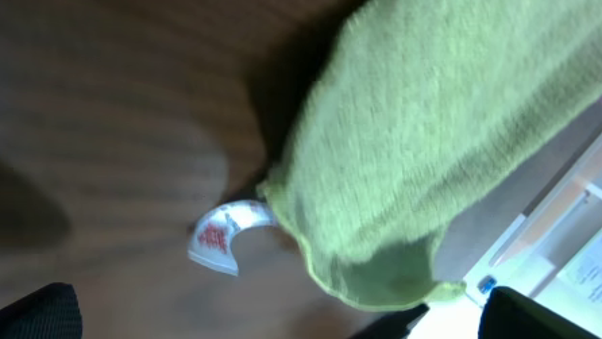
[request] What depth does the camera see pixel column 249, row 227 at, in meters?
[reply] 0.162 m
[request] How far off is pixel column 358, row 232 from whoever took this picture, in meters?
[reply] 0.231 m
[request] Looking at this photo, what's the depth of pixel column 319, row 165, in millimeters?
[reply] 160 mm
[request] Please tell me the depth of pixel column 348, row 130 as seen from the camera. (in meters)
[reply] 0.157 m
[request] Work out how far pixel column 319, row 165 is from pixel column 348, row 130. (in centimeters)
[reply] 1.7 cm
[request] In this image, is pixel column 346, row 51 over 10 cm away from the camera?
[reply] yes
